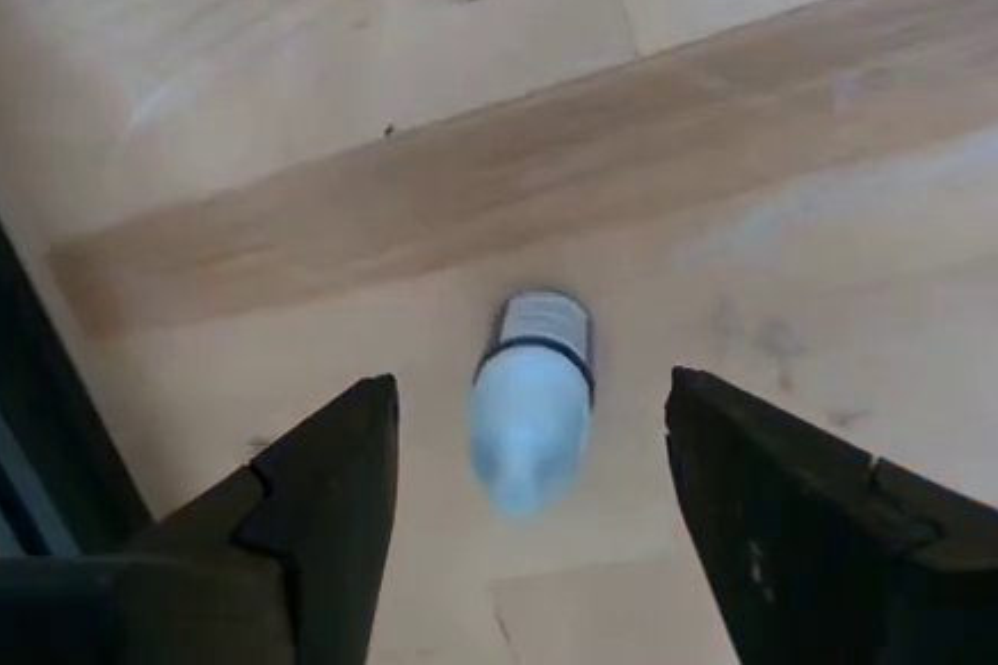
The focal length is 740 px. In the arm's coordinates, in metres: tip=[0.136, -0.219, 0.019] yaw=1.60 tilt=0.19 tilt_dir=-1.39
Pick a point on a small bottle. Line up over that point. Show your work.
Small bottle: at (535, 378)
Where the gripper would land: (526, 390)
Error right in the picture ≈ 0.001 m
Error up in the picture ≈ 0.002 m
Picture right, in the arm's axes = (cos(yaw), sin(yaw)) = (cos(1.60), sin(1.60)) = (-0.029, 1.000)
Picture up, in the arm's axes = (-sin(yaw), cos(yaw)) = (-1.000, -0.029)
Move = error right × picture right + error up × picture up = 0.001 × (-0.029, 1.000) + 0.002 × (-1.000, -0.029) = (-0.002, 0.001) m
Target = tip + move = (0.136, -0.219) + (-0.002, 0.001) = (0.134, -0.218) m
Distance to move = √((-0.002)² + 0.001²) = 0.002 m
Lined up before the move (within 0.02 m)? 0.002 < 0.02, so yes
